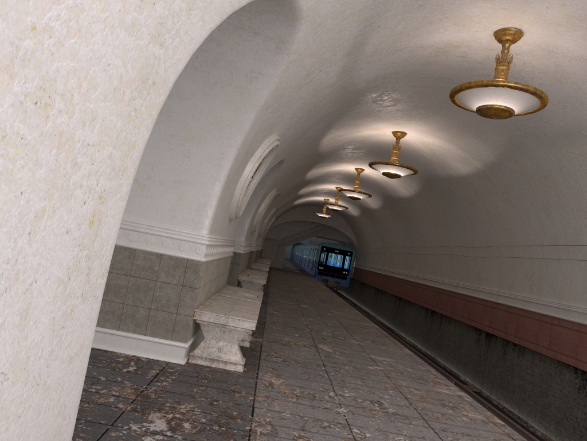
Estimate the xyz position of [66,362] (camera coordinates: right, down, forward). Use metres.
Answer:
(-0.82, 0.51, 1.82)

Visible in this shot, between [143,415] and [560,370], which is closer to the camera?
[143,415]

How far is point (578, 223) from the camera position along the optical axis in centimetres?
798

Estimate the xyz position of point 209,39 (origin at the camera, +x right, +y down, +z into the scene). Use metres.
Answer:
(-0.67, -1.44, 4.06)

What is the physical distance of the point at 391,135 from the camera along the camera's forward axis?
1075 cm

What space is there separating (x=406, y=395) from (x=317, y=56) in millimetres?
3487

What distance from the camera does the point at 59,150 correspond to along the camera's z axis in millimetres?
1400

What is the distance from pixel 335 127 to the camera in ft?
30.5

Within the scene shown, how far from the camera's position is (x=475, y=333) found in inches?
472

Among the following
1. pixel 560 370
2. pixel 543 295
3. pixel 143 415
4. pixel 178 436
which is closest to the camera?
pixel 178 436

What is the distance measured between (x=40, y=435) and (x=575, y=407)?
27.4 ft

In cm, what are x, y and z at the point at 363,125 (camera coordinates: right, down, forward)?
(135, -184, 983)

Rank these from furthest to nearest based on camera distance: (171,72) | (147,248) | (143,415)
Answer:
(147,248)
(143,415)
(171,72)

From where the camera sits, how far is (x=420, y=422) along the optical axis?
14.3 feet

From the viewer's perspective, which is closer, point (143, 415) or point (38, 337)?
point (38, 337)

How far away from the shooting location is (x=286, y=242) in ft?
105

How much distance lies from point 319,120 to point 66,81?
271 inches

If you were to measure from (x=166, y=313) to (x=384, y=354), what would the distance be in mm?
3857

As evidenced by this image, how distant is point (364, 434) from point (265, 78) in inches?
116

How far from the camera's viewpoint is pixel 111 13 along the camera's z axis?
56.4 inches

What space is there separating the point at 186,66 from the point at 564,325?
7402 mm

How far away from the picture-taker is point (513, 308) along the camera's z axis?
1017cm

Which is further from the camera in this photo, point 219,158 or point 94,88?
point 219,158
